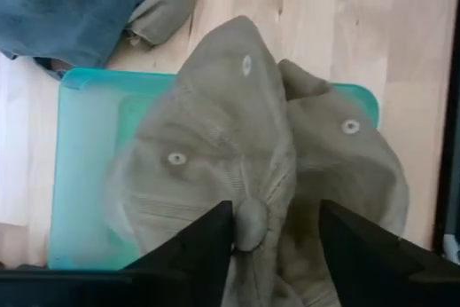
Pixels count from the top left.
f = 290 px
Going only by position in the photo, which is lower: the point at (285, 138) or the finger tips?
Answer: the finger tips
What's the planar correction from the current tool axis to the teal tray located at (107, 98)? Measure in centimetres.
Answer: 13.3 cm left; 2.2 cm up
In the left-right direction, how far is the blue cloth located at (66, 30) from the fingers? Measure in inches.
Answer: 6.7 in left
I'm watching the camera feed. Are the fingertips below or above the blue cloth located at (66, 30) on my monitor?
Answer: below
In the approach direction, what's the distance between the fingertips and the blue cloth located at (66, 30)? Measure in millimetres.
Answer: 186 mm
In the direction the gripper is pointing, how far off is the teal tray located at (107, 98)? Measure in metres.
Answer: 0.169 m
